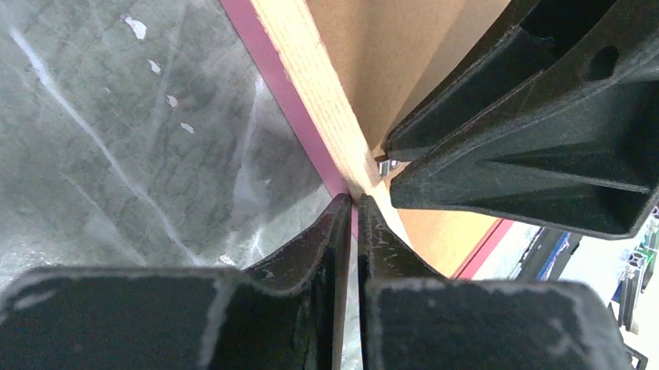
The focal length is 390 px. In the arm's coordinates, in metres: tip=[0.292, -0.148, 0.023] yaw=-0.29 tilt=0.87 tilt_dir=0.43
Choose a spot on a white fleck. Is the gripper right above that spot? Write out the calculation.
White fleck: at (137, 25)
Spot straight below the gripper: (326, 185)
Offset right in the image ≈ -0.059 m
Offset up in the image ≈ 0.065 m
Image right, in the arm's axes = (cos(yaw), sin(yaw)) = (cos(-0.29), sin(-0.29)) = (0.958, -0.286)
Image up, in the arm's axes = (-sin(yaw), cos(yaw)) = (0.286, 0.958)
Move = offset right × image right + offset up × image up = -0.059 × (0.958, -0.286) + 0.065 × (0.286, 0.958) = (-0.038, 0.079) m
New position = tip + move = (0.292, -0.148) + (-0.038, 0.079) = (0.254, -0.069) m
Length of the move = √((-0.038)² + 0.079²) = 0.088 m
Lined up (within 0.02 m)? 0.088 ≥ 0.02, so no
